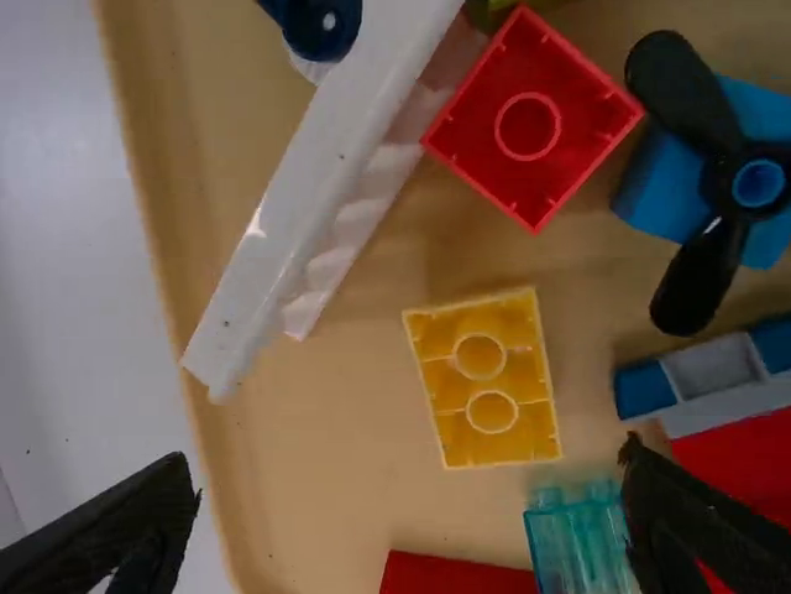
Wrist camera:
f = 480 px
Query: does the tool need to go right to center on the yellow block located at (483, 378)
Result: Yes.
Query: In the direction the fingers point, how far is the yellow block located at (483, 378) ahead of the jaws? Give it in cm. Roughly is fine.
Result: 3 cm.
